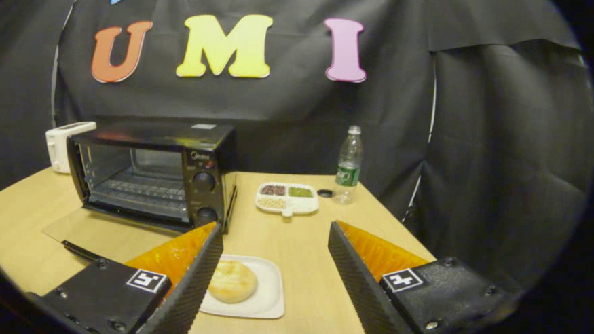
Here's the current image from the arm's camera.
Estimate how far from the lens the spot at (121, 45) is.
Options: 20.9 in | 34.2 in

20.9 in

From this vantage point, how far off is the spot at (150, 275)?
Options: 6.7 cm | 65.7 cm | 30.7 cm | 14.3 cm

6.7 cm

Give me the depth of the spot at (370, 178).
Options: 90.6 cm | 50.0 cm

90.6 cm

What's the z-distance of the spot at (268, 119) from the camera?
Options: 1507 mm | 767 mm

767 mm

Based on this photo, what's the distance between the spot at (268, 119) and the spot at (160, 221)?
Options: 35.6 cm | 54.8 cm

54.8 cm

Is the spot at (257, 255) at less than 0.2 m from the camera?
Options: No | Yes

No

